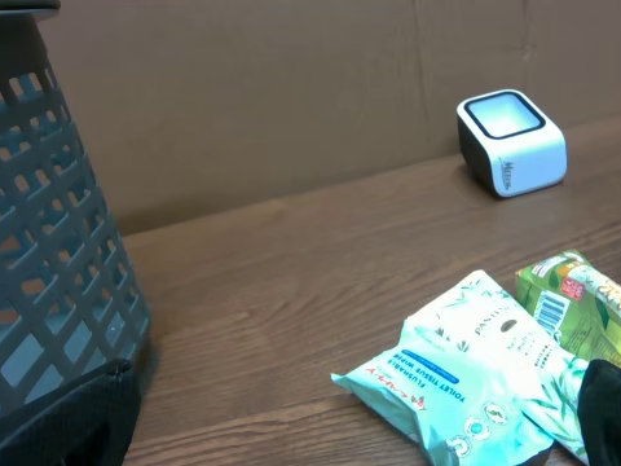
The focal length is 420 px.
In the real scene, point [352, 36] and point [54, 385] are separated by 19.4 inches, point to point.
The depth of point [567, 136] is 22.0 inches.
In camera coordinates, point [54, 385] has a depth of 9.5 inches.
The scene depth at point [356, 207] is 21.3 inches.
